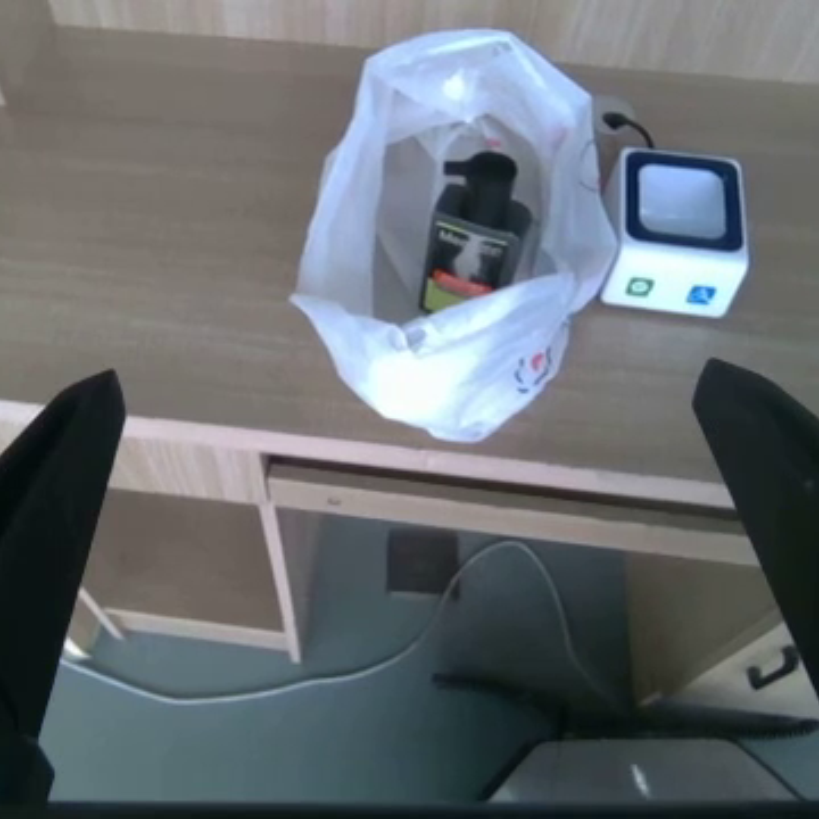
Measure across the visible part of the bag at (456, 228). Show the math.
Real size ≈ 20.3 cm
Endpoints: (325, 175), (599, 286)
Size in pixels = √((599 - 325)² + (286 - 175)²) = 296 px
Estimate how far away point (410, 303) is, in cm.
57.5
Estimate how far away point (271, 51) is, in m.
0.77
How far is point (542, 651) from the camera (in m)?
1.14
